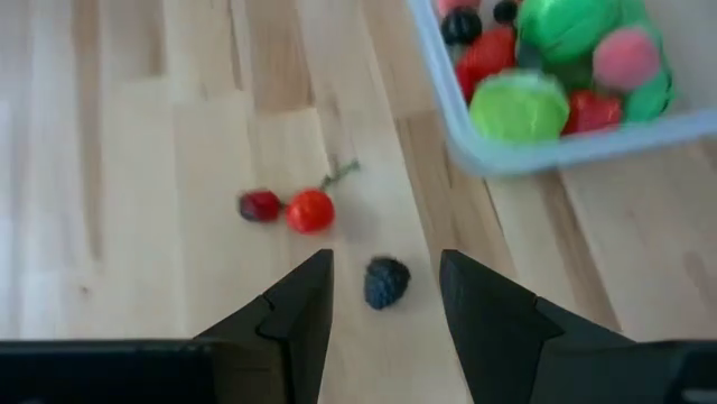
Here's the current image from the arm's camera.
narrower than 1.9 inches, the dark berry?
yes
